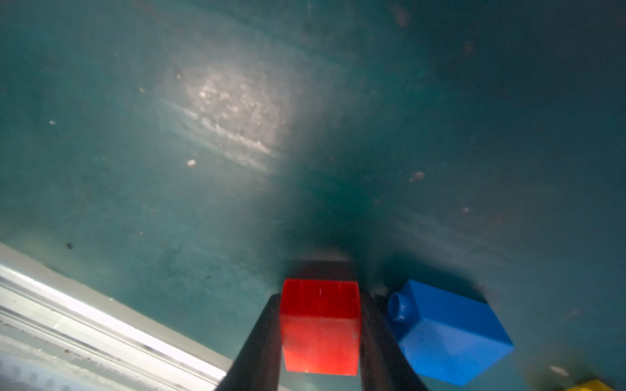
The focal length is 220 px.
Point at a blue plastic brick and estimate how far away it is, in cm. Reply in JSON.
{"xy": [447, 335], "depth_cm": 8.1}
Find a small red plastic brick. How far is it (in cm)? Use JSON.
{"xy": [320, 333], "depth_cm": 8.2}
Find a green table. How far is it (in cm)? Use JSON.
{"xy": [202, 169], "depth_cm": 7.7}
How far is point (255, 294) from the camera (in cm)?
10.4
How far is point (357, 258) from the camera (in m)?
0.090
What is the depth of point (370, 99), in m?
0.063
